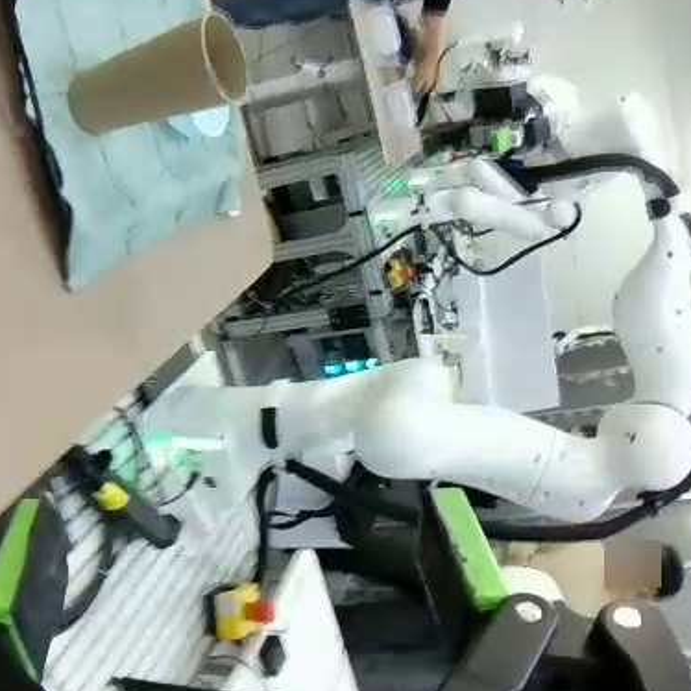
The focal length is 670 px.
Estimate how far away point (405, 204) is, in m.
2.47
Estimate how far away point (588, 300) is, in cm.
435.0
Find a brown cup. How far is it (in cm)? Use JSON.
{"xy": [187, 69], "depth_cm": 53.6}
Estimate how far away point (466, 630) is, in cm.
10.9
